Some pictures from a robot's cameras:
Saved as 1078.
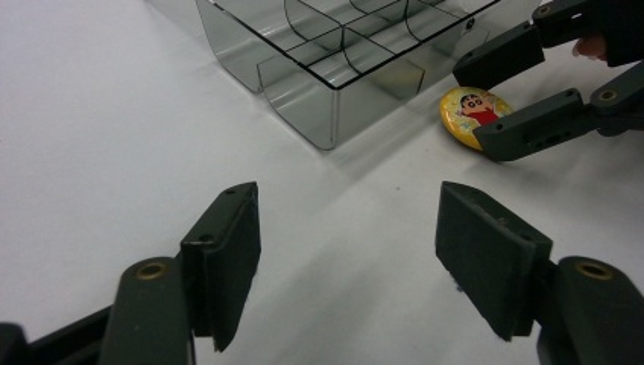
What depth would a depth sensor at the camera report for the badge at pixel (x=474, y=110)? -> 0.172 metres
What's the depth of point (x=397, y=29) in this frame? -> 0.229 metres
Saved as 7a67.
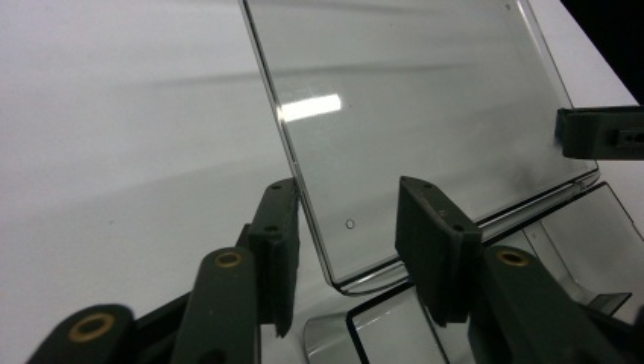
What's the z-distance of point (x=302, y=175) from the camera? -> 0.157 metres
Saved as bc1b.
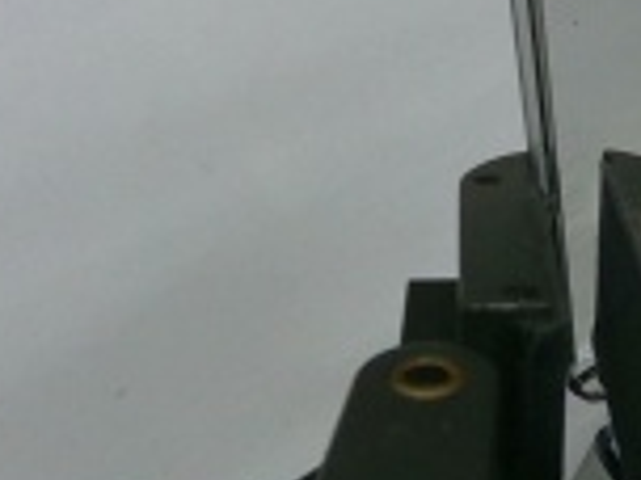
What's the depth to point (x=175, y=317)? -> 0.177 metres
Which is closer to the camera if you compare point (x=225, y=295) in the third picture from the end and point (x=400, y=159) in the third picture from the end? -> point (x=225, y=295) in the third picture from the end
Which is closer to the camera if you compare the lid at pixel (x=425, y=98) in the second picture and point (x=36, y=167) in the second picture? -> point (x=36, y=167) in the second picture
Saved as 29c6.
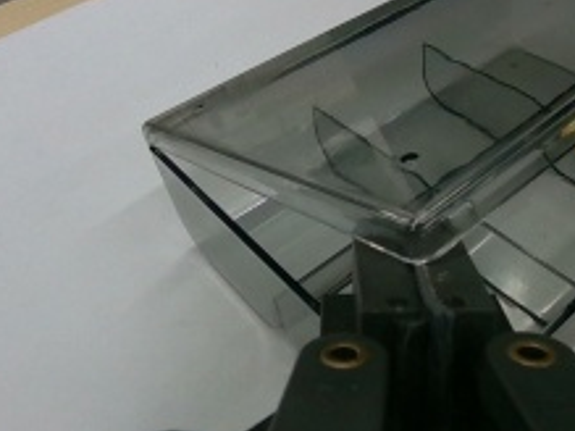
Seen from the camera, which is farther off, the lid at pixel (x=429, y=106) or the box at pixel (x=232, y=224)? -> the lid
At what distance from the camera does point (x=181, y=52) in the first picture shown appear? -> 0.227 metres
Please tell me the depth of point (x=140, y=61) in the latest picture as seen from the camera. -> 0.307 metres
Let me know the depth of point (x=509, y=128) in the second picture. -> 0.254 metres
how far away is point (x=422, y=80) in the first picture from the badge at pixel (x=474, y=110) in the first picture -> 0.031 metres
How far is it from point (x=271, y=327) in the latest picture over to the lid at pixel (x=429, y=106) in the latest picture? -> 0.123 metres
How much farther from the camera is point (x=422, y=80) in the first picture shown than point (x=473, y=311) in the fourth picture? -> 0.103 metres
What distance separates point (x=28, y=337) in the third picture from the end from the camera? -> 0.095 metres
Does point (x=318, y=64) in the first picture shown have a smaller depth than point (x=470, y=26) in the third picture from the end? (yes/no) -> yes
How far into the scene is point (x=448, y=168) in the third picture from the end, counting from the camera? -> 0.205 metres
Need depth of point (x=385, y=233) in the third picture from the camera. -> 0.184 metres
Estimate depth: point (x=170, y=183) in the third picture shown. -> 0.192 metres
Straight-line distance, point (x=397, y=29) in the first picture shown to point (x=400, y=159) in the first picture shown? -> 0.115 metres
